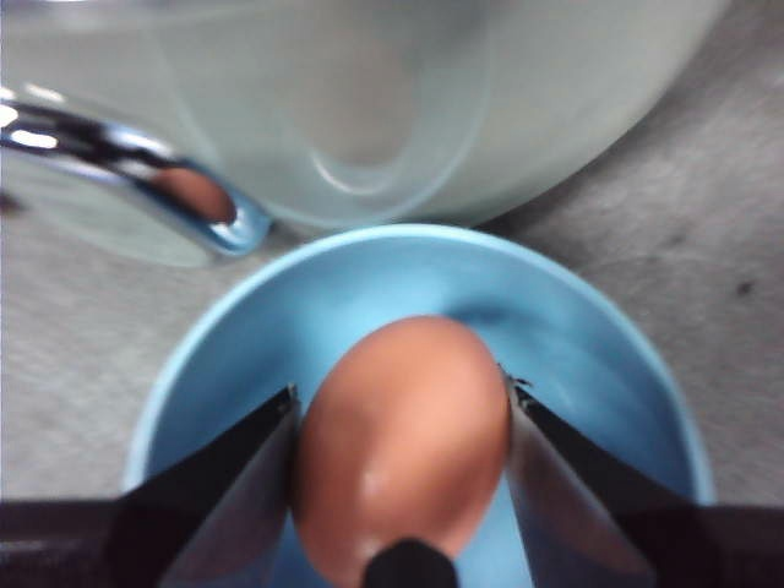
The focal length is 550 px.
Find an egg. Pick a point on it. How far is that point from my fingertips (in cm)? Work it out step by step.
Where the fingertips would meet: at (401, 398), depth ~ 13.4 cm
Egg: at (404, 446), depth ~ 10.1 cm
Forward = object depth - fingertip depth = 10.1 - 13.4 = -3.3 cm
Right of the fingertips ~ 0.1 cm
Down from the fingertips ~ 0.2 cm
Straight-line distance = sqrt(forward**2 + right**2 + down**2) = sqrt((-3.3)**2 + 0.1**2 + 0.2**2) = 3.3 cm
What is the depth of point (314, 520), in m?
0.103
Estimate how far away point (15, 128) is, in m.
0.068
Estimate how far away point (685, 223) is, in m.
0.170
